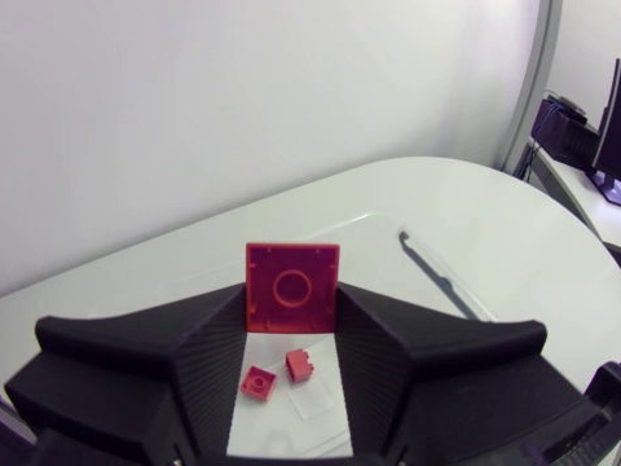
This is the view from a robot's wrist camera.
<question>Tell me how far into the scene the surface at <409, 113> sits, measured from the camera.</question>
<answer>686mm.</answer>
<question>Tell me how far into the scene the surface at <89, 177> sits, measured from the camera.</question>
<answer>334mm.</answer>
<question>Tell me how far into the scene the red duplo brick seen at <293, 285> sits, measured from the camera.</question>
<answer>102mm.</answer>
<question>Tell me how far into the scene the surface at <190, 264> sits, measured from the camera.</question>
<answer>427mm.</answer>
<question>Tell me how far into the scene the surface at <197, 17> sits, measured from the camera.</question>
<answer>285mm.</answer>
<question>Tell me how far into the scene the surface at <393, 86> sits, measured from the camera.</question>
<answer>590mm.</answer>
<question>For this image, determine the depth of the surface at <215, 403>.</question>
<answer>62mm.</answer>
